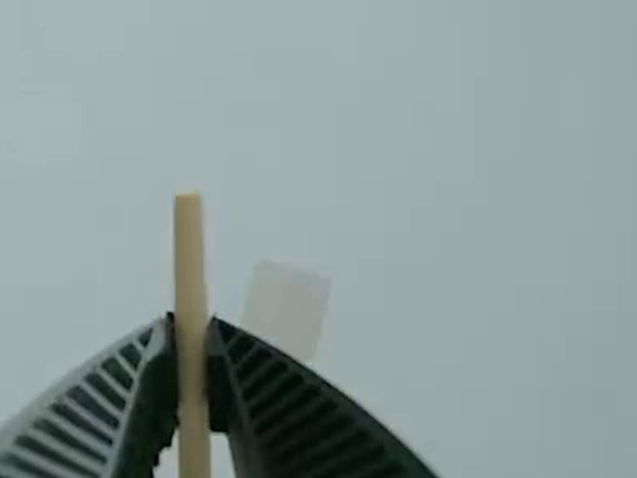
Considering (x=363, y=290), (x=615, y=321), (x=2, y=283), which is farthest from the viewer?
(x=615, y=321)

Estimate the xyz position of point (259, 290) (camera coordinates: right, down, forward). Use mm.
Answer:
(-36, 31, 445)

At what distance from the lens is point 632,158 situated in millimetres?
523

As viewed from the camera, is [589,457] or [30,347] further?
[589,457]

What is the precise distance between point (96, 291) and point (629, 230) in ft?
1.183

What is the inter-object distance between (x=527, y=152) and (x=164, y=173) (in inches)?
9.43

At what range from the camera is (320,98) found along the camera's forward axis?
451 millimetres

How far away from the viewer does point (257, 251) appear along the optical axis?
44.4 cm

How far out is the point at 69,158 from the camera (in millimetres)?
404

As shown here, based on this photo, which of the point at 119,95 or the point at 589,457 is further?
the point at 589,457

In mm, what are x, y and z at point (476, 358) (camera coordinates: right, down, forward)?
(104, 78, 500)

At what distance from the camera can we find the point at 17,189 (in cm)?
39.6

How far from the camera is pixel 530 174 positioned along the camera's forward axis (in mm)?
500

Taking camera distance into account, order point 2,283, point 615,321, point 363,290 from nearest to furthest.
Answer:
point 2,283, point 363,290, point 615,321

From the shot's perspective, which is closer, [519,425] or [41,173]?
[41,173]

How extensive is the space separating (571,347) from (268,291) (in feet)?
0.718

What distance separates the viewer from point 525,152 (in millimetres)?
498

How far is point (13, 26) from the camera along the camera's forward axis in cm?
39.0

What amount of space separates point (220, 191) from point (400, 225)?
119mm

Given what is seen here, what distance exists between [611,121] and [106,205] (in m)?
0.340

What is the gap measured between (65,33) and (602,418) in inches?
17.13

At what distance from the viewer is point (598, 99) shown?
511mm

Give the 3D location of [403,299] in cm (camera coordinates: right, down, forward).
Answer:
(5.4, 3.9, 48.0)
